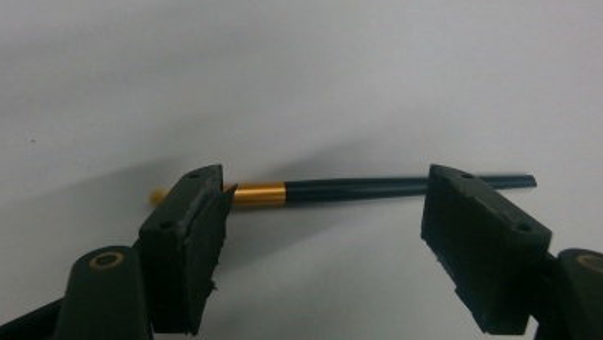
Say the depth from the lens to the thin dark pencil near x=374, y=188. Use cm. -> Close to 14.0 centimetres.
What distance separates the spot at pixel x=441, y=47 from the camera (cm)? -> 15.6 centimetres or so.
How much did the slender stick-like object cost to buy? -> I can't tell its price from the photo.
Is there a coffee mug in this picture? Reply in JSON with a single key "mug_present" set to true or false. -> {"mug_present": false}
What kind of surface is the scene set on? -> It's a plain, pale grey or whitish surface.
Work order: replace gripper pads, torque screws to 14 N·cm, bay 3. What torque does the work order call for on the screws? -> 14 N·cm
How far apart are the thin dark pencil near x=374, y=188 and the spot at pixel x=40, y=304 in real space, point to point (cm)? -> 12.2 centimetres
